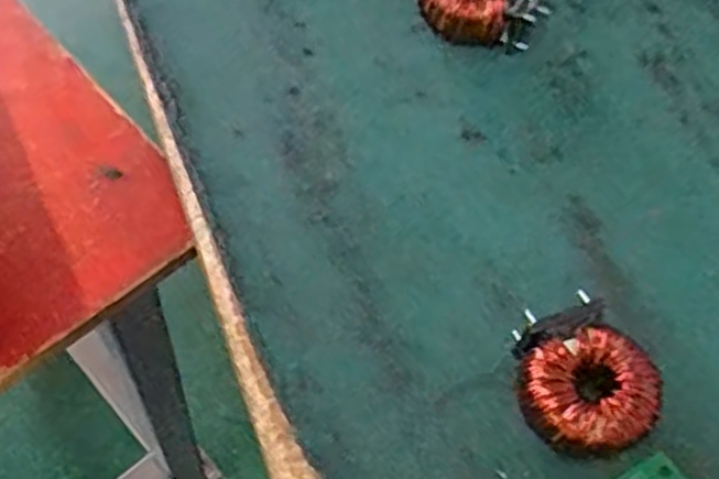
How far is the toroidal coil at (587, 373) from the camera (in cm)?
33.6
